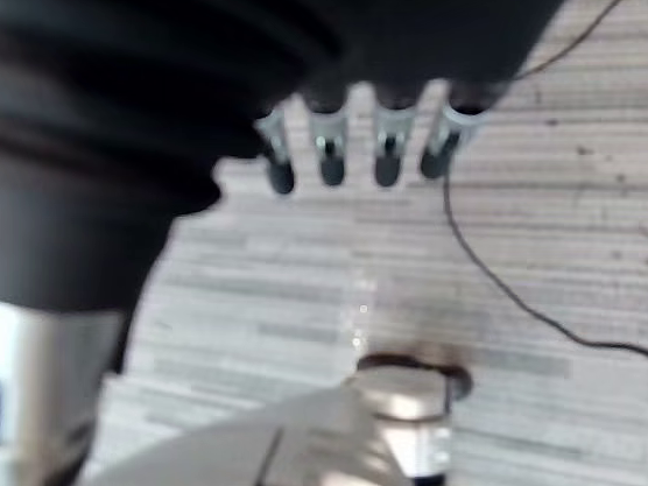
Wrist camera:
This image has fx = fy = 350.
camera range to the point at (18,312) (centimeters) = 10
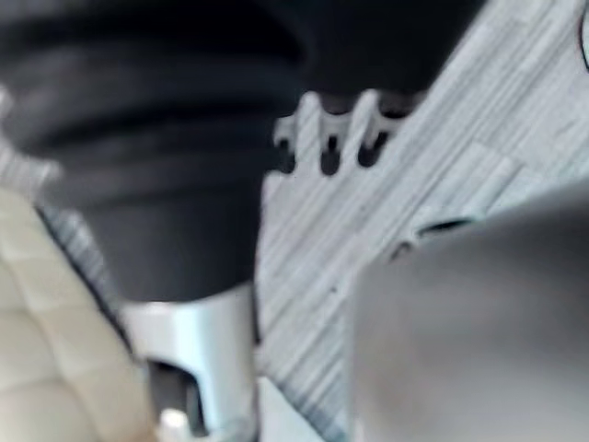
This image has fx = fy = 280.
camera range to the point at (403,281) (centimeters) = 8
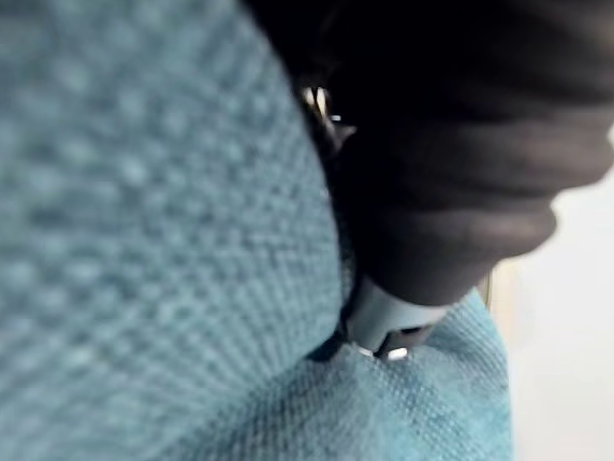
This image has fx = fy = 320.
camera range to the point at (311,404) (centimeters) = 7
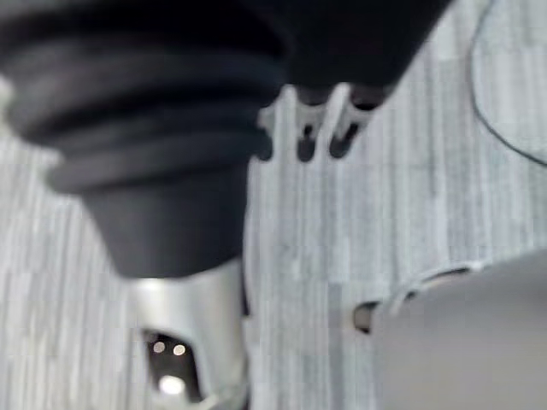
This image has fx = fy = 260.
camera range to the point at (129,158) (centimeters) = 9
